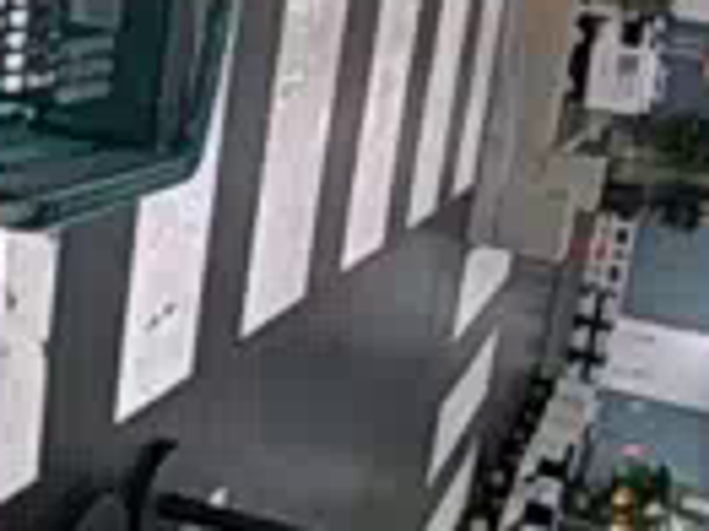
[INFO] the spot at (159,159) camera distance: 1.5 feet
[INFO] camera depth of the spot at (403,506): 21.9 feet
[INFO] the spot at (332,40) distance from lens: 11.8 feet
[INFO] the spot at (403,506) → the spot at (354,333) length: 7.5 feet
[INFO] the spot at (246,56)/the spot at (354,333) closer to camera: the spot at (246,56)
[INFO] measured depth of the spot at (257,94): 10.1 feet
